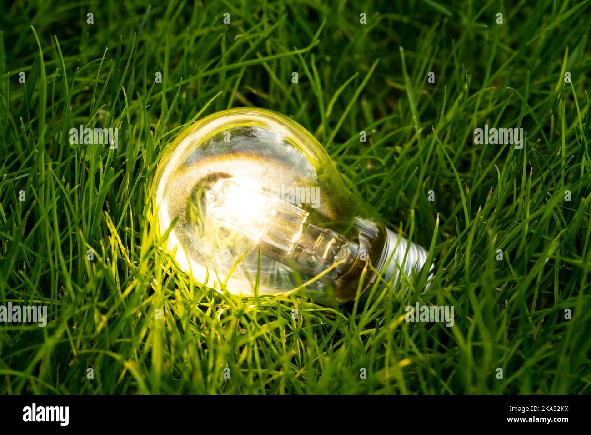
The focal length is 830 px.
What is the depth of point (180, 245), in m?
0.254
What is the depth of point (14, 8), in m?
0.355
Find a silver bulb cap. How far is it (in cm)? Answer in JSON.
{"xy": [400, 261], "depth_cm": 26.9}
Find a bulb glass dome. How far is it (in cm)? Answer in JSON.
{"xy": [264, 209], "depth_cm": 25.8}
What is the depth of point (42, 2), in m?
0.347
